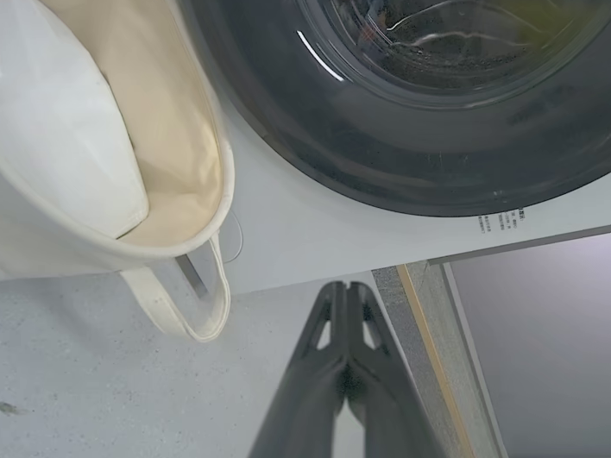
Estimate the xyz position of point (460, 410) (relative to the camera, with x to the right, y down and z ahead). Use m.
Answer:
(0.566, 0.672, 1.464)

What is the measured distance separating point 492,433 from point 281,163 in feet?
6.217

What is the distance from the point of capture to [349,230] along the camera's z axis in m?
0.502

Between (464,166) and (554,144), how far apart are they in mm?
80

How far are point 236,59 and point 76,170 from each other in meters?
0.189

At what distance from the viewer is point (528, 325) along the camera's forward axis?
5.110ft

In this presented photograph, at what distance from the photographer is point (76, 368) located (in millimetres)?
490

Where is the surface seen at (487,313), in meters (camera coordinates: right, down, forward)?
(0.726, 0.341, 1.604)

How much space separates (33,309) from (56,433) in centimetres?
13.1

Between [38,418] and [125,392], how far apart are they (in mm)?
102

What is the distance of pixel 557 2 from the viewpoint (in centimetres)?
34.2

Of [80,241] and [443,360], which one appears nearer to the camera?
[80,241]

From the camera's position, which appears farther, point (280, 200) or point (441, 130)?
point (280, 200)

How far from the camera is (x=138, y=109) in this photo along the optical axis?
493 mm

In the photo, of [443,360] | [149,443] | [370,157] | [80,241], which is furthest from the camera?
[443,360]

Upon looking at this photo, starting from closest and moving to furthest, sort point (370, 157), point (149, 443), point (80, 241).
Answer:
point (80, 241) < point (370, 157) < point (149, 443)

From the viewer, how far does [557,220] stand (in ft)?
1.332

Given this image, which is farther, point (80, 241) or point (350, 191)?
point (350, 191)

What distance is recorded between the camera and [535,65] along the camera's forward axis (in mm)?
357

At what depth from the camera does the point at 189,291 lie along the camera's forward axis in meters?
0.639

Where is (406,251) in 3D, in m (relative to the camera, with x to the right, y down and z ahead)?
(0.118, 0.027, 0.487)

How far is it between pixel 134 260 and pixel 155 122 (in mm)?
198

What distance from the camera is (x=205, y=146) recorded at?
0.478 m
